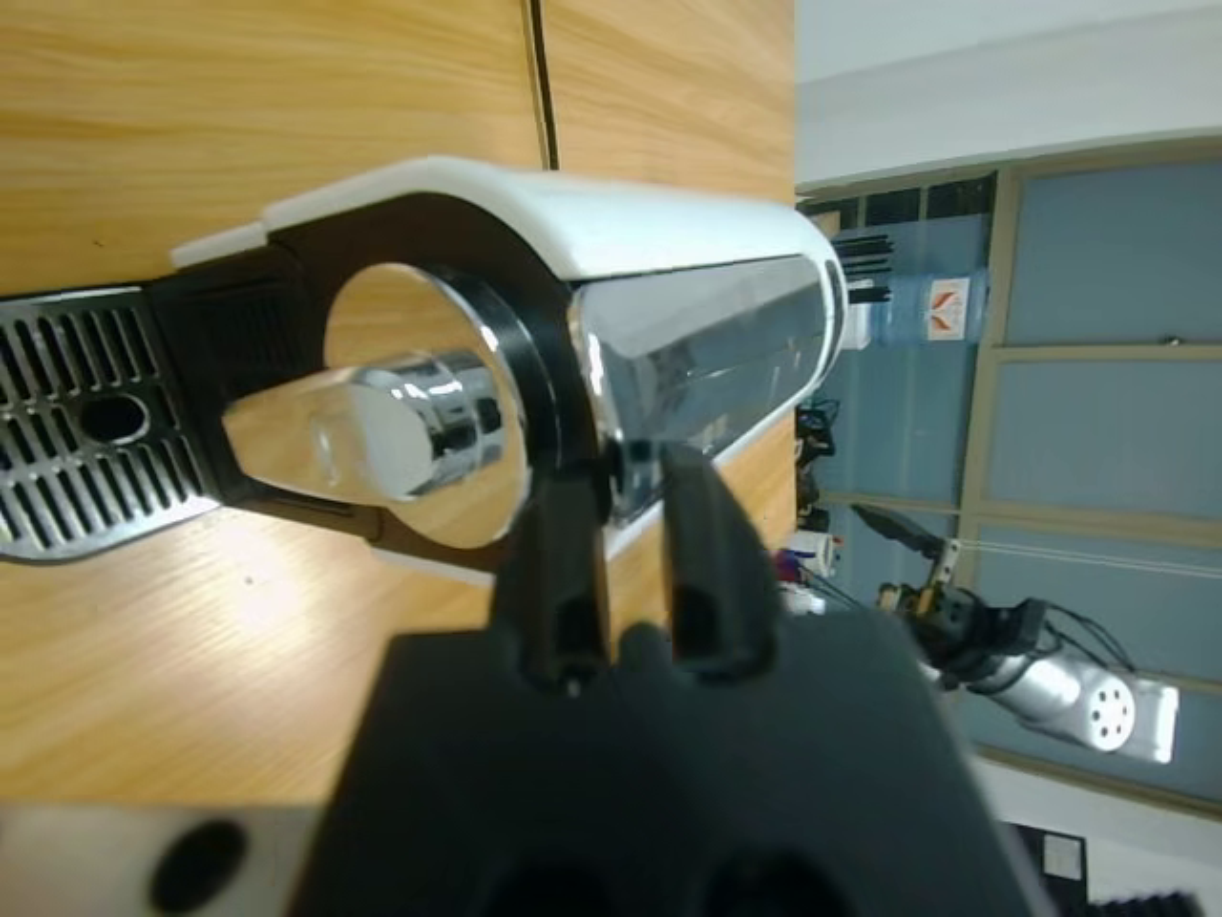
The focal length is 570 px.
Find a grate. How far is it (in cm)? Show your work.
Location: (100, 469)
Edge pixels: (79, 293), (110, 546)
Apparent size = sqrt((110 - 79)^2 + (546 - 293)^2) = 255 px
True size: about 8.4 cm
Depth = focal length * true size / apparent size = 570 * 8.4 / 255 = 18.8 cm
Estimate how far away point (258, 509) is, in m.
0.217
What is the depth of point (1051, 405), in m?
2.095
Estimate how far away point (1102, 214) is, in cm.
185.2
